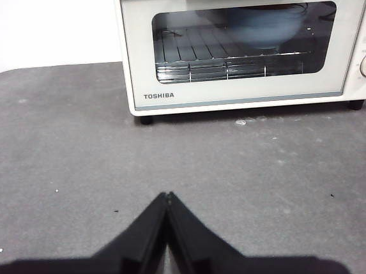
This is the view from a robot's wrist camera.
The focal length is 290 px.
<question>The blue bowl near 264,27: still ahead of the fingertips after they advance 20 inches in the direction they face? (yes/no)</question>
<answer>no</answer>
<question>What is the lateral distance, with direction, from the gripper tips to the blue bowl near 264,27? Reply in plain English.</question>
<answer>The horizontal offset in the image from the tool tip to the blue bowl near 264,27 is 4.7 inches to the right.</answer>
